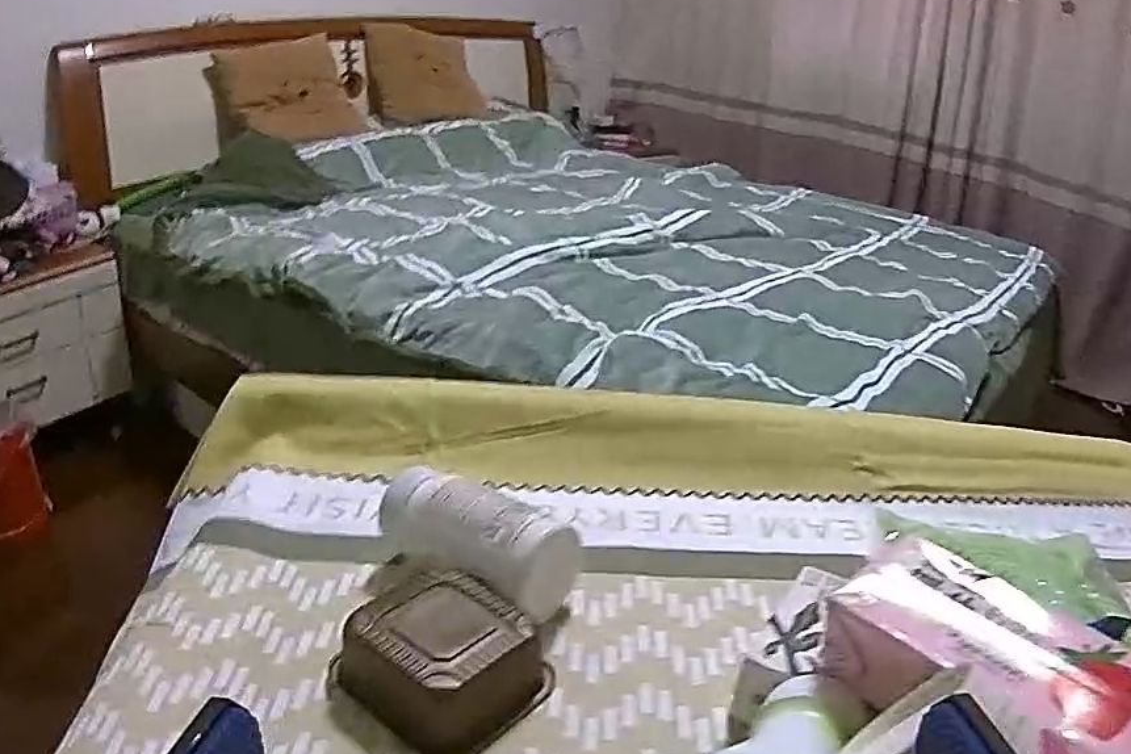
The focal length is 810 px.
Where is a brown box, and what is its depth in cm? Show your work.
Position in the image: (443, 657)
Edge pixels: (371, 600), (515, 719)
Size in the image = √((515 − 371)² + (719 − 600)²) = 187 px
Actual size ≈ 7.2 cm
Depth = focal length × actual size ÷ size in the image = 810 × 7.2 ÷ 187 = 31.2 cm
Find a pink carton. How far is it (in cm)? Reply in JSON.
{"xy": [917, 610], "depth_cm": 25.4}
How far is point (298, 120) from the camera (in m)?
2.09
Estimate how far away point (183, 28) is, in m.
1.89
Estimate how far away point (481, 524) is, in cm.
33.4
